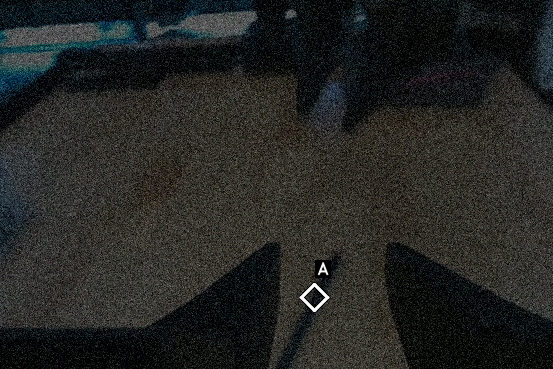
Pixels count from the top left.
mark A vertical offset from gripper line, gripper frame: 3.9 inches down
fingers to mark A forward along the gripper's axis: 4.9 inches
